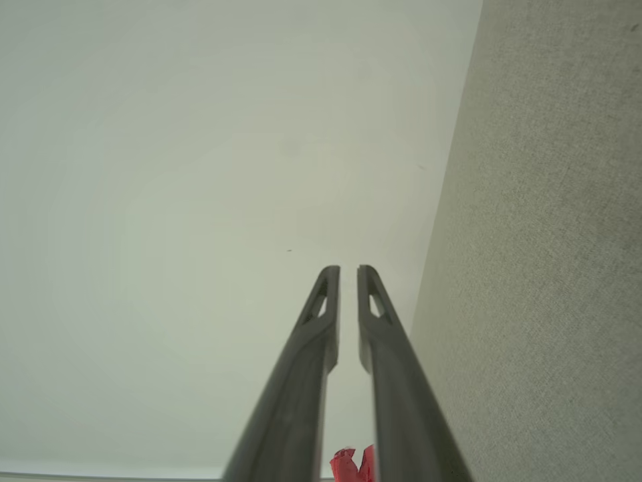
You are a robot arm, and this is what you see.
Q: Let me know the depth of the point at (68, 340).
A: 0.81 m
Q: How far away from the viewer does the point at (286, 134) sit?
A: 0.55 m
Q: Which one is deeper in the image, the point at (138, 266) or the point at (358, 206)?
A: the point at (138, 266)
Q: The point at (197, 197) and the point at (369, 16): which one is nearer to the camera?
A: the point at (369, 16)
